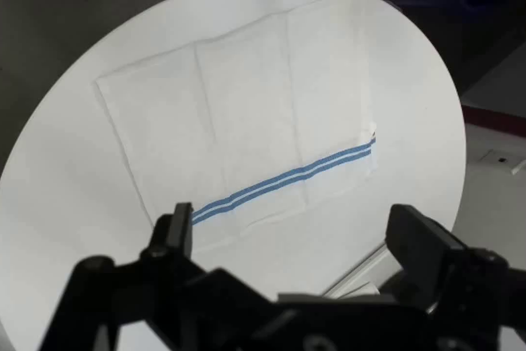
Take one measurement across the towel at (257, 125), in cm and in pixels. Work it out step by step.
Physical span ≈ 39.8 cm
Edge pixels: (131, 170), (366, 88)
Span in the image = √((366 − 131)² + (170 − 88)²) = 249 px
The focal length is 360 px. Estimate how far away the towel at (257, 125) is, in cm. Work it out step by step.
Distance = focal length × physical span ÷ span in the image = 360 × 39.8 ÷ 249 = 57.5 cm
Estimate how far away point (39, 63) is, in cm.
116.2
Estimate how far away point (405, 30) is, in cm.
56.9
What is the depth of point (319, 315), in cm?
9.1
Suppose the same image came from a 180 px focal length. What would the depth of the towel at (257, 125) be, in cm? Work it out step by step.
Distance = focal length × physical span ÷ span in the image = 180 × 39.8 ÷ 249 = 28.8 cm
